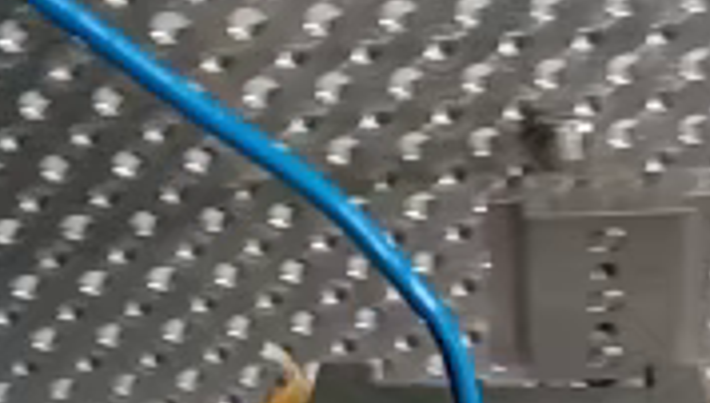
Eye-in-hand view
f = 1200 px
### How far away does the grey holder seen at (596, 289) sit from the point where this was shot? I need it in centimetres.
22.4cm

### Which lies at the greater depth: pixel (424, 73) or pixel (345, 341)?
pixel (345, 341)

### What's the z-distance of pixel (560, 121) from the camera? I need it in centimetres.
33.3cm

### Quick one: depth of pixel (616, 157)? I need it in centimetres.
33.8cm

